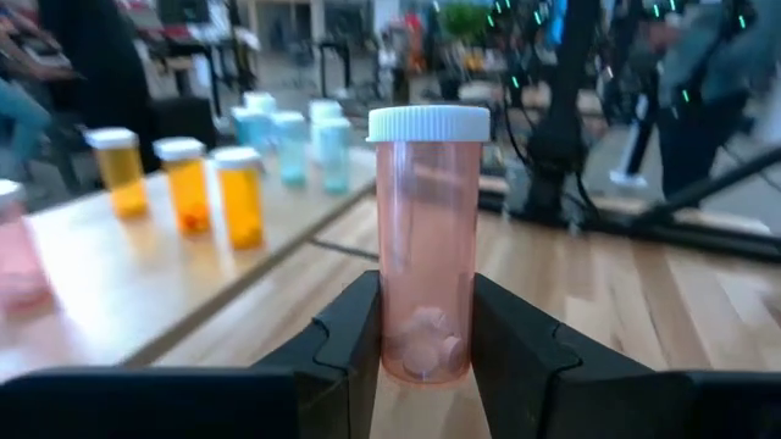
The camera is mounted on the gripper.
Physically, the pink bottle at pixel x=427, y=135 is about 61 mm in length.
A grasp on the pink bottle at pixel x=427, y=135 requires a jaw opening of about 22 mm.
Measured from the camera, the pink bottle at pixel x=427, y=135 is 80 mm away.
